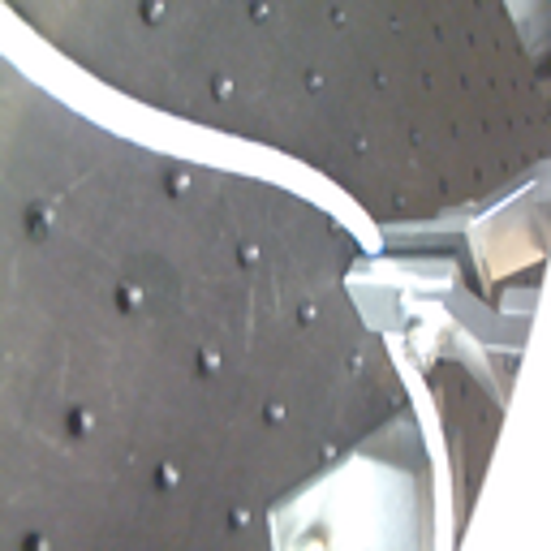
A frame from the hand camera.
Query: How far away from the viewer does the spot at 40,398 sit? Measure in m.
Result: 0.09 m
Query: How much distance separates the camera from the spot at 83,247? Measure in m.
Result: 0.10 m
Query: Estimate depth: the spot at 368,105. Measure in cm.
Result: 15 cm
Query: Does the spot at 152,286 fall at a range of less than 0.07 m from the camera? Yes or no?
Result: No
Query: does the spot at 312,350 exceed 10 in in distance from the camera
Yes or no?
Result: No
